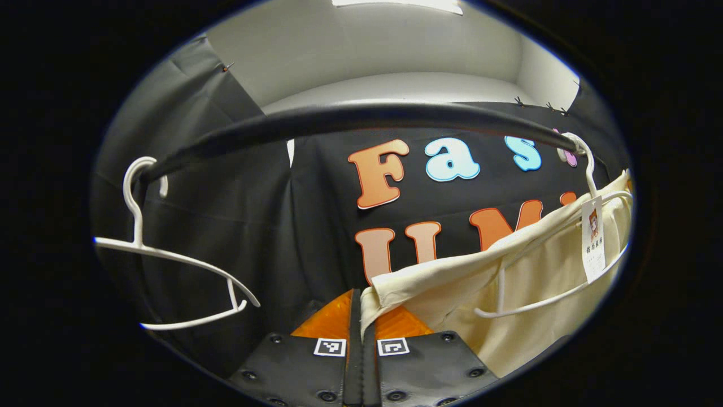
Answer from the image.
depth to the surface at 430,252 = 58.1 cm
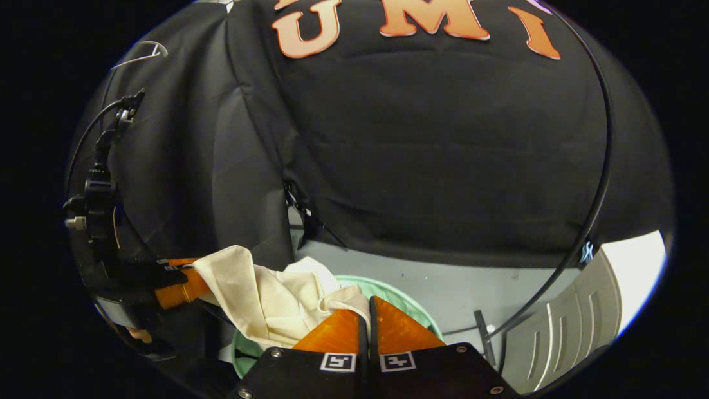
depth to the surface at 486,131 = 58.7 cm
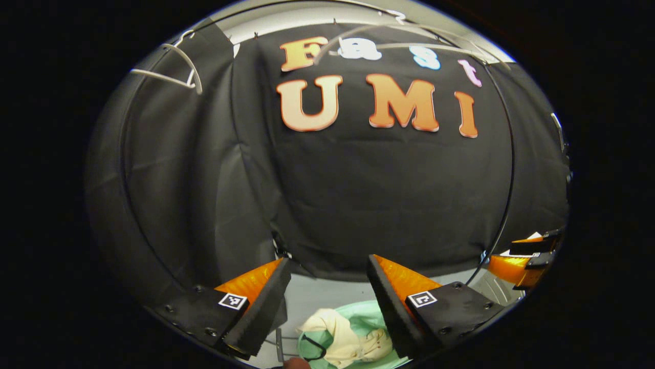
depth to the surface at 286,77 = 59.4 cm
